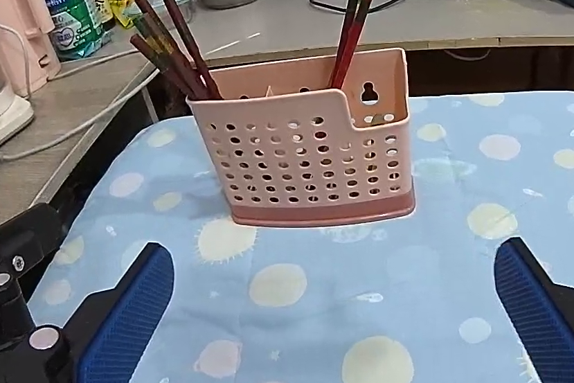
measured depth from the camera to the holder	35.6 centimeters
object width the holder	17.9 centimeters
